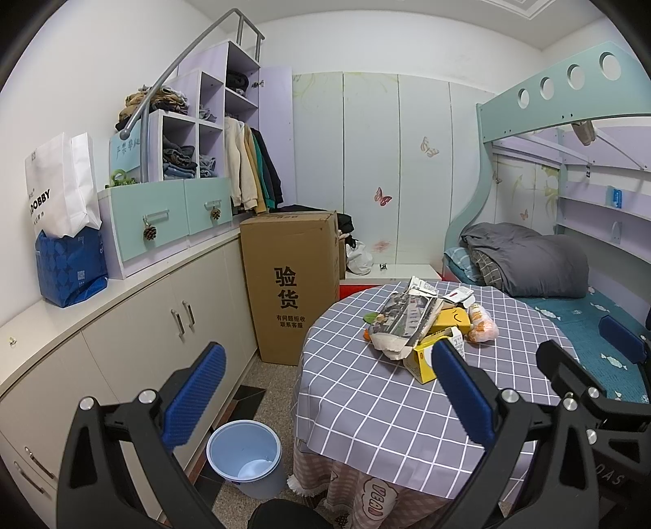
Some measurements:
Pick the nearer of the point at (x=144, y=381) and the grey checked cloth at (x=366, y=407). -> grey checked cloth at (x=366, y=407)
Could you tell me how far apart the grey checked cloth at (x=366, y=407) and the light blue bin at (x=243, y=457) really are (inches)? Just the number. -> 30.9
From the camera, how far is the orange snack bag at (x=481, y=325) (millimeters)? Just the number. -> 385
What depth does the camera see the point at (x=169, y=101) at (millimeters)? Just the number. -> 690
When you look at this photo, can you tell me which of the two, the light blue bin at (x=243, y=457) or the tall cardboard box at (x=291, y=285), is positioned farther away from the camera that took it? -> tall cardboard box
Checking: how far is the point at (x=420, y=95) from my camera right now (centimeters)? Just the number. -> 140.5
